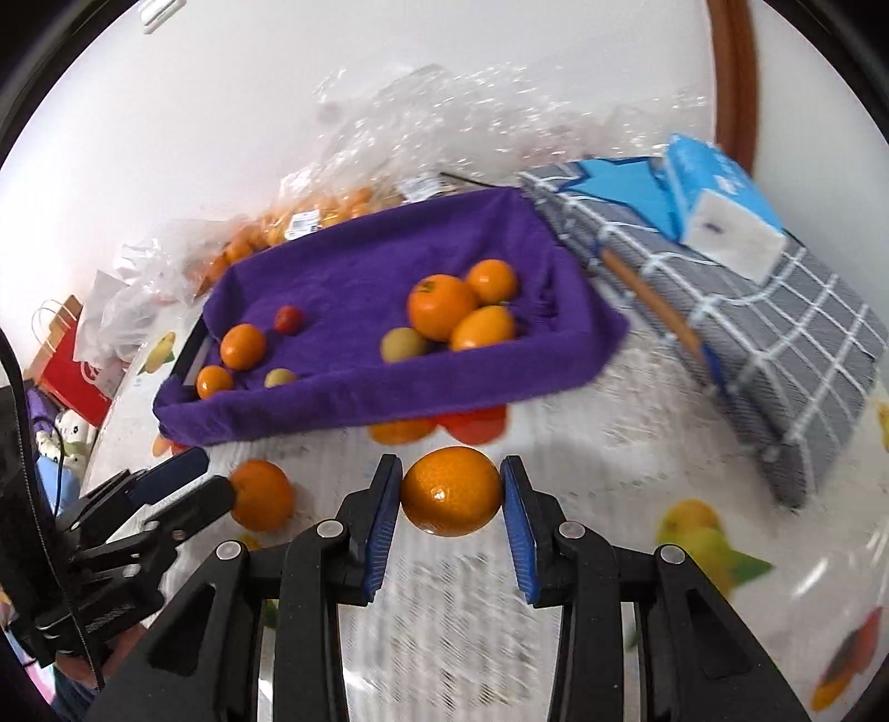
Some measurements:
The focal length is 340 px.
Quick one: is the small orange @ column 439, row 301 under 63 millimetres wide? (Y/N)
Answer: Y
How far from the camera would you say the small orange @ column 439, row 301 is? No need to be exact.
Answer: 197 millimetres
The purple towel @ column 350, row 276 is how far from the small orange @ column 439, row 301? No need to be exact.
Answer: 144 millimetres
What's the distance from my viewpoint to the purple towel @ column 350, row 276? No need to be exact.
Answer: 299 millimetres
